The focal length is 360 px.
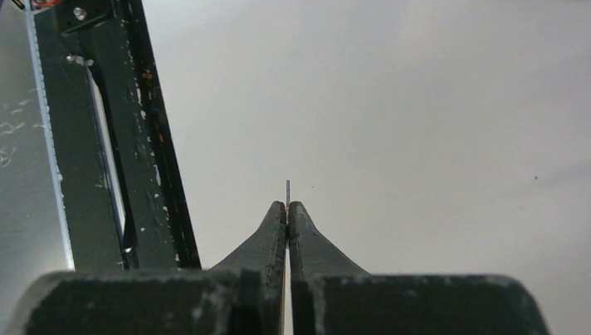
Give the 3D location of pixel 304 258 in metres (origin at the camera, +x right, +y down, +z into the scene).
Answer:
(0.002, 0.022, 0.088)

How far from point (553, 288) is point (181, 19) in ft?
1.534

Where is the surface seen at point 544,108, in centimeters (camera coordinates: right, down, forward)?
(23.4, -5.5, 33.7)

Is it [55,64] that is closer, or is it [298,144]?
[298,144]

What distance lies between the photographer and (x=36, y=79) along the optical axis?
431mm

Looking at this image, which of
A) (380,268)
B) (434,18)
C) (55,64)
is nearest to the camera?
(380,268)

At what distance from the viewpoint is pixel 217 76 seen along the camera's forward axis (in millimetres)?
397

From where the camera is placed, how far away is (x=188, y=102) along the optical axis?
1.307ft

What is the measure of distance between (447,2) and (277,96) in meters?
0.200

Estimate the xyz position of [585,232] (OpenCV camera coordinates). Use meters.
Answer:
(0.256, 0.057, 0.317)

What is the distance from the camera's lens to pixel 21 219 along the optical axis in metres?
0.405

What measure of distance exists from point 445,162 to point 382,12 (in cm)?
17.0

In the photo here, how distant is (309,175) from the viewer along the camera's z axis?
364mm

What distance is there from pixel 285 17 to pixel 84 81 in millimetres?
249

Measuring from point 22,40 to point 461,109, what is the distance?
52.9 cm

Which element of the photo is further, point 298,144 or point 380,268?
point 298,144

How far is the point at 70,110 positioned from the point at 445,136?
0.419 meters

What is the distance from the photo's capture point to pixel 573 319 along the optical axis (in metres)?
0.309

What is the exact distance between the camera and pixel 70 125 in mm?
412

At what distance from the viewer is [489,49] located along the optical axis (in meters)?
0.353

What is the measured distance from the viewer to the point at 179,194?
0.391 metres

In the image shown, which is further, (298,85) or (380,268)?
(298,85)

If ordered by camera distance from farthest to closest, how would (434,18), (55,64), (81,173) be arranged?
(55,64), (81,173), (434,18)
